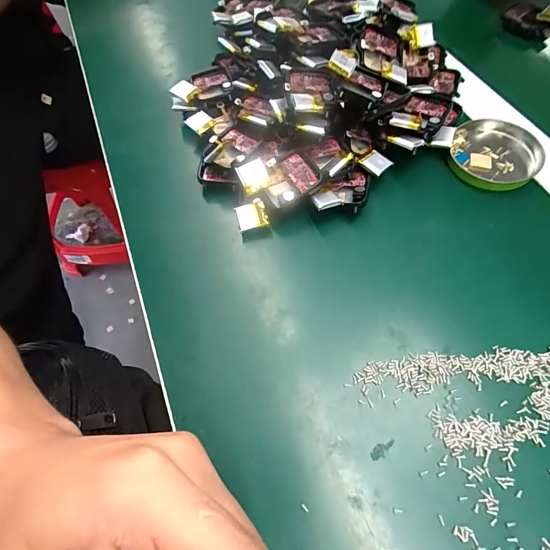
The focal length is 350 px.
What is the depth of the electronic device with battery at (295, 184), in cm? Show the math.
Edge pixels: (268, 198), (311, 164)
Physical size ≈ 3.9 cm
Size in pixels = √((311 - 268)² + (198 - 164)²) = 55 px
Distance from the camera = focal length × physical size / size in pixels = 350 × 3.9 / 55 = 24.8 cm
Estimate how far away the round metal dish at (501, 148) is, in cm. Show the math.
Edge pixels: (448, 155), (545, 155)
Physical size ≈ 7.5 cm
Size in pixels = 545 - 448 = 97 px
Distance from the camera = focal length × physical size / size in pixels = 350 × 7.5 / 97 = 27.1 cm
